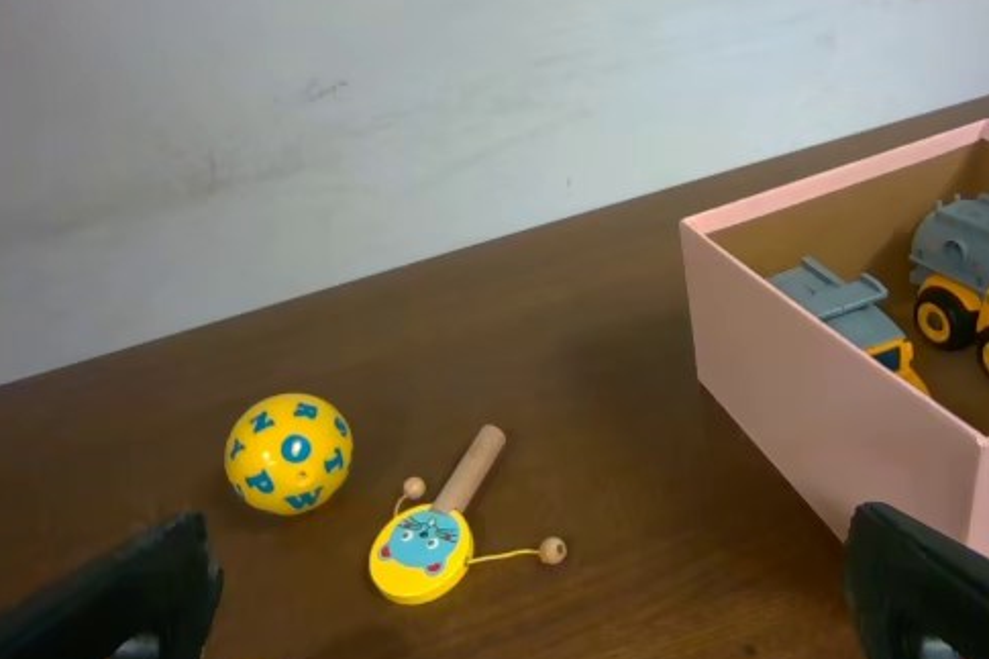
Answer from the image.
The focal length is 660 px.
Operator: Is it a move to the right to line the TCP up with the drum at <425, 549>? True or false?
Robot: False
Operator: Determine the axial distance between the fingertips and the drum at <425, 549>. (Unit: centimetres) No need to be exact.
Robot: 16 centimetres
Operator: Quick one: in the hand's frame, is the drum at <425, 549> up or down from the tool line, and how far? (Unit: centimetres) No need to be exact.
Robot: Down 16 centimetres
